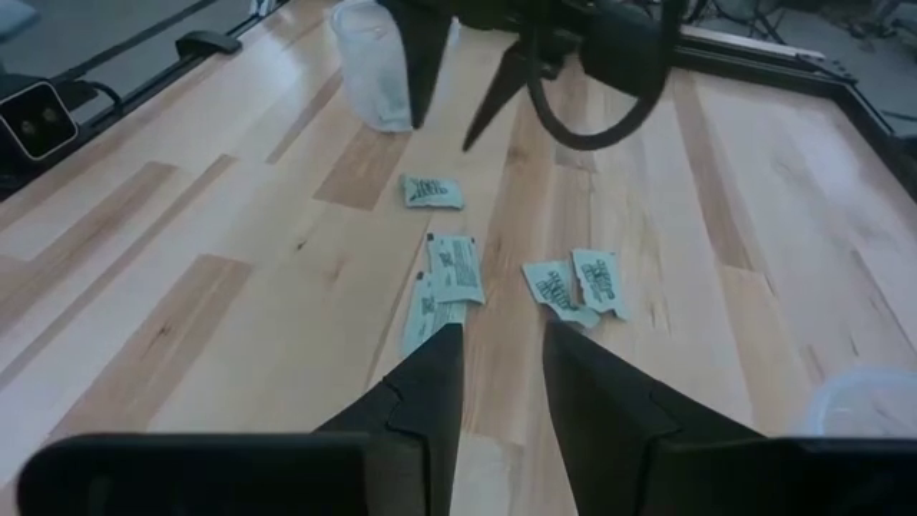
Would you need to slide right to line up with the others? (yes/no) no
Estimate how far from the lens the others is. In mm, please. 365
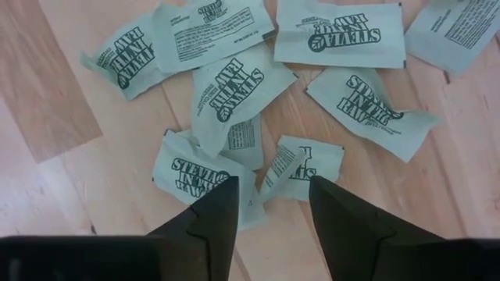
Would you need to slide right to line up with the crumpled sachet at [304, 165]? (yes/no) yes
Estimate how far from the lens the crumpled sachet at [304, 165] is. In mm, please. 136
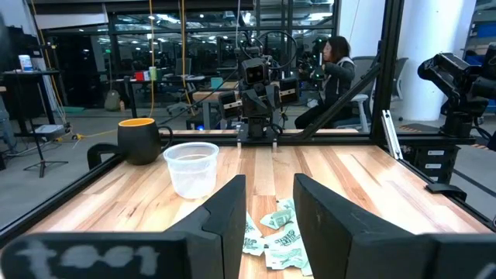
Would you need to slide right to line up with the bin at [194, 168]? (yes/no) no
Estimate how far from the lens the bin is. In mm, please. 453
